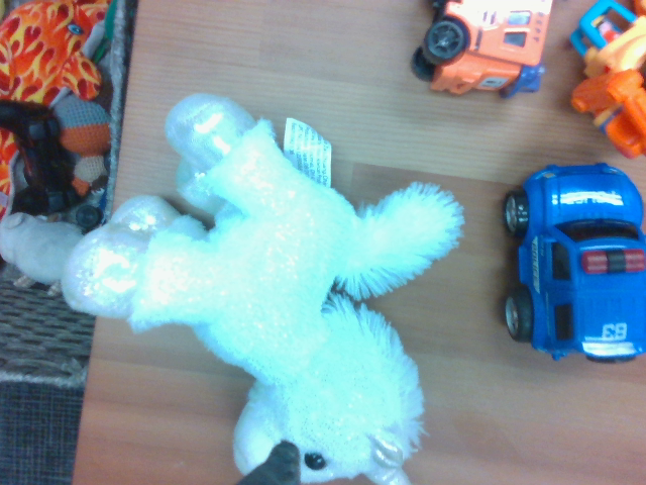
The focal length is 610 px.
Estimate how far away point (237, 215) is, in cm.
27.6
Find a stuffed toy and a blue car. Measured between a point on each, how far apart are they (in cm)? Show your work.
Stuffed toy: at (273, 294), depth ≈ 27.2 cm
Blue car: at (578, 263), depth ≈ 29.0 cm
Offset in the image plane ≈ 14.3 cm
Depth offset = 29.0 − 27.2 = 1.8 cm
Straight-line distance = √(offset in the image plane² + depth offset²) = √(14.3² + 1.8²) = 14.4 cm
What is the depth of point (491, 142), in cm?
34.3
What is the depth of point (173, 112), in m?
0.257
